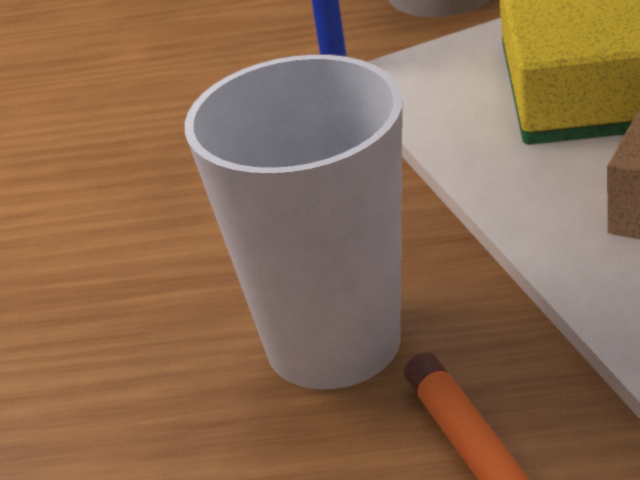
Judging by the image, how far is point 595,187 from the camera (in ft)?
1.795

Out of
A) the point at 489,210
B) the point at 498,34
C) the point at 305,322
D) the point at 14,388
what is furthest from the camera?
the point at 498,34

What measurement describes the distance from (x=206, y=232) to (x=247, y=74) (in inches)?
4.81

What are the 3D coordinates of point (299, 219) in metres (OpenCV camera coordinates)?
(-0.007, -0.007, 0.426)

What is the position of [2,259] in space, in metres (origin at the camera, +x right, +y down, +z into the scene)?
(-0.140, 0.009, 0.578)

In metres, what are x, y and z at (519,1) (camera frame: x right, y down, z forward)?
(0.091, -0.109, 0.600)

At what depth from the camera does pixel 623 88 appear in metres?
0.560

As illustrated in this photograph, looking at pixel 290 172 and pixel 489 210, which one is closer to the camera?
pixel 290 172

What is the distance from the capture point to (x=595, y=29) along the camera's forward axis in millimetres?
570

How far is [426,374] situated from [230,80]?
0.410 feet

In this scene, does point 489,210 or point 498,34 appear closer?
point 489,210

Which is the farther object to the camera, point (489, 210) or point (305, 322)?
point (489, 210)

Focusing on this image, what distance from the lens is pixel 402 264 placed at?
53.6cm

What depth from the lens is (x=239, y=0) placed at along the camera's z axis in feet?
2.459

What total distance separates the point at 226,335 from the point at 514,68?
181mm

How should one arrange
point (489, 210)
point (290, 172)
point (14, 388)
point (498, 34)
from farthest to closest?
1. point (498, 34)
2. point (489, 210)
3. point (14, 388)
4. point (290, 172)

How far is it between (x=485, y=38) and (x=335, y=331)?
9.85 inches

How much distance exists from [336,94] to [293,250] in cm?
6.8

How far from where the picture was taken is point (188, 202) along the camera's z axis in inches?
23.37

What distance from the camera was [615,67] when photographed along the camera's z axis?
554 mm

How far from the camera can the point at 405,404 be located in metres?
0.472

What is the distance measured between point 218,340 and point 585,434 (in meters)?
0.149

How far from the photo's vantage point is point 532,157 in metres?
0.571
